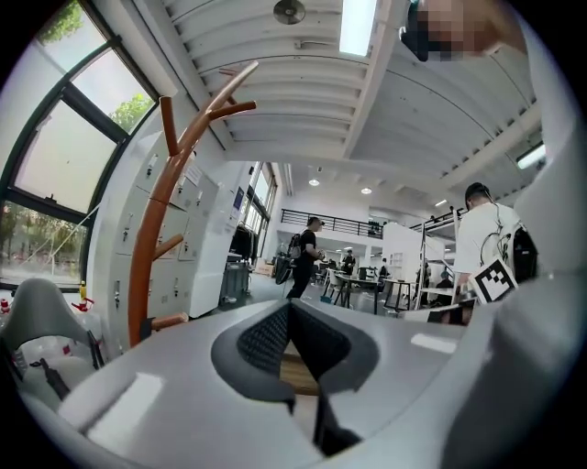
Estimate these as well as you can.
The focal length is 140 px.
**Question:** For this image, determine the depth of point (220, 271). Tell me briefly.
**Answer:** The distance from the camera to point (220, 271) is 1757 millimetres.

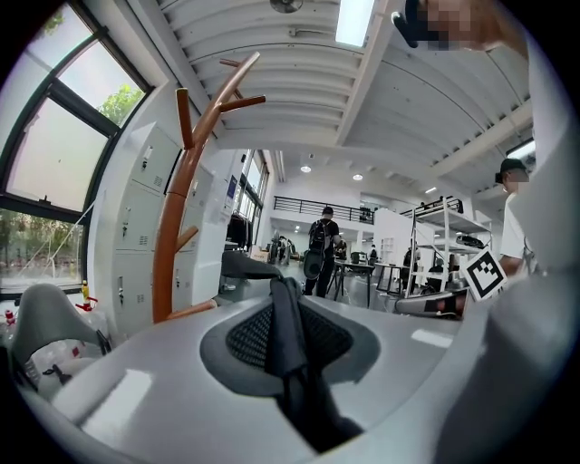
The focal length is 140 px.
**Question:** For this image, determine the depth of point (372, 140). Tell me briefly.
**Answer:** The distance from the camera to point (372, 140) is 1659 millimetres.

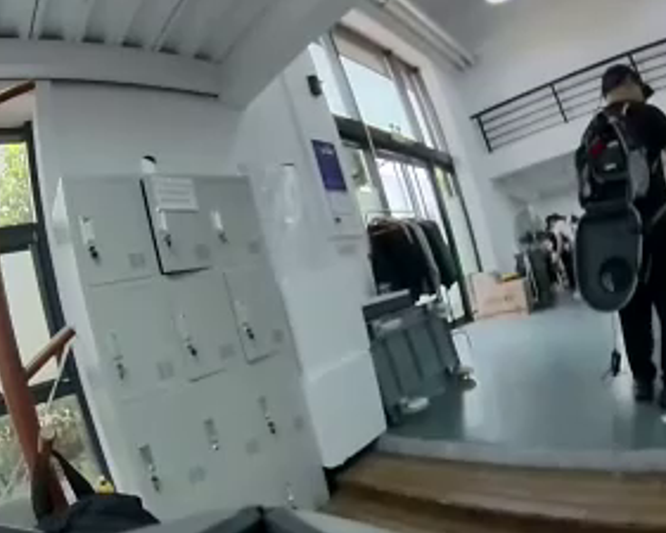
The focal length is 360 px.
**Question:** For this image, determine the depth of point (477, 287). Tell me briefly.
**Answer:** The distance from the camera to point (477, 287) is 5424 millimetres.

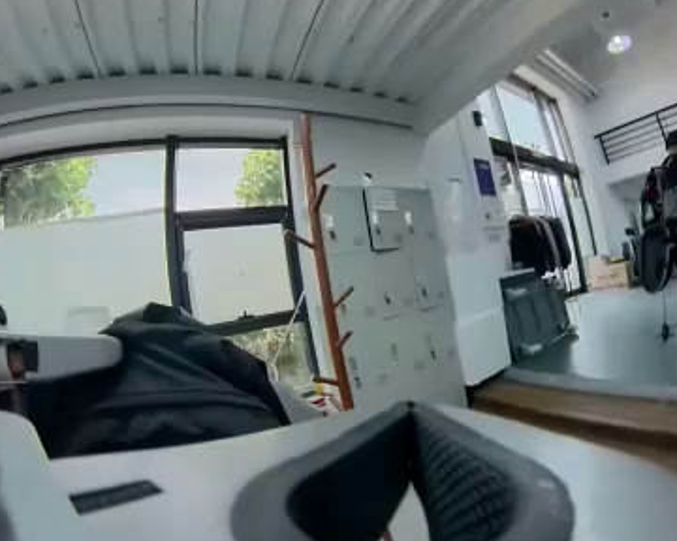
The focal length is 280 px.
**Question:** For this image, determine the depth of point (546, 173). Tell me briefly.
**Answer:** The distance from the camera to point (546, 173) is 4018 millimetres.

